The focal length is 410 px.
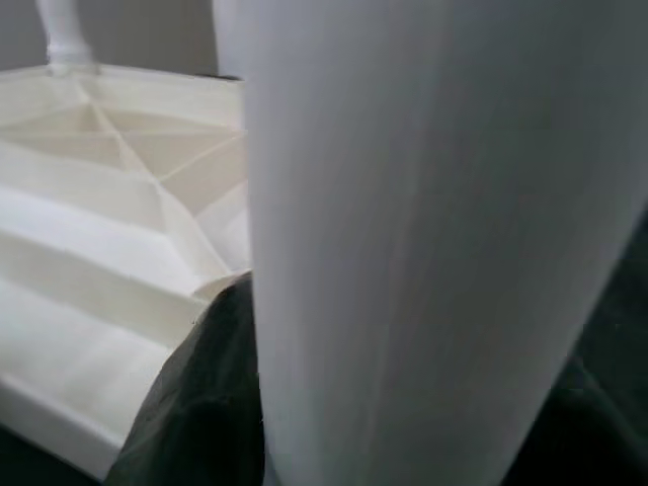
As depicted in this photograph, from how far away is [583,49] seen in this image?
40 millimetres

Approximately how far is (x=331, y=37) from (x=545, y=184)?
0.028 metres

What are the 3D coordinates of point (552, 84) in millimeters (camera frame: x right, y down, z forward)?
(23, -16, 41)

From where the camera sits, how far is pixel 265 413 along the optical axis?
0.199 ft

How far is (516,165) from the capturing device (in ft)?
0.143

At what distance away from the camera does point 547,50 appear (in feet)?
0.131

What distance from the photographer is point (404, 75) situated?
4.2cm

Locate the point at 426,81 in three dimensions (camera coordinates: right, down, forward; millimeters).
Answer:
(11, -16, 42)

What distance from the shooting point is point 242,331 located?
64mm

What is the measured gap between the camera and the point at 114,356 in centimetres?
14.2

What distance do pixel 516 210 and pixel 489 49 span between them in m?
0.017

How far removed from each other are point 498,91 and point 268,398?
1.95 inches

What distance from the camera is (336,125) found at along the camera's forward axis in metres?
0.047

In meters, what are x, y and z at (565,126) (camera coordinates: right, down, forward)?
(0.025, -0.012, 0.043)

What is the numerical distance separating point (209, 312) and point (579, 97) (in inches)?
2.30

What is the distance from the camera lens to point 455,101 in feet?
0.138

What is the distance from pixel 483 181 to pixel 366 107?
0.59 inches
